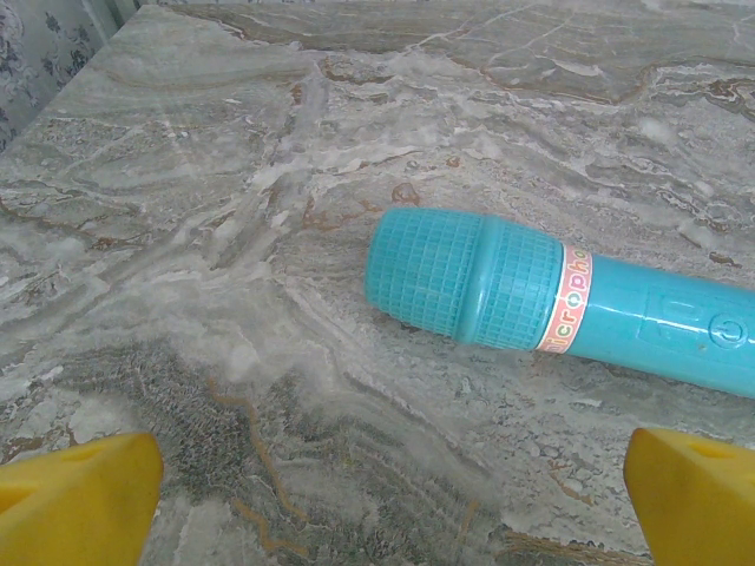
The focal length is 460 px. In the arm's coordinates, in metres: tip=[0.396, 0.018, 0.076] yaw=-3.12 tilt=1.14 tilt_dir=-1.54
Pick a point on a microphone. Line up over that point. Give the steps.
Microphone: pixel (507, 283)
Going straight down, the gripper lands at: (396, 525)
Offset right in the picture ≈ 0.036 m
Offset up in the picture ≈ 0.057 m
Picture right, in the arm's axes = (cos(yaw), sin(yaw)) = (cos(-3.12), sin(-3.12)) = (-1.000, -0.022)
Picture up, in the arm's axes = (-sin(yaw), cos(yaw)) = (0.022, -1.000)
Move = offset right × picture right + offset up × picture up = 0.036 × (-1.000, -0.022) + 0.057 × (0.022, -1.000) = (-0.035, -0.058) m
New position = tip + move = (0.396, 0.018) + (-0.035, -0.058) = (0.361, -0.040) m
Length of the move = √((-0.035)² + (-0.058)²) = 0.068 m
Lined up before the move (within 0.02 m)? 0.068 ≥ 0.02, so no
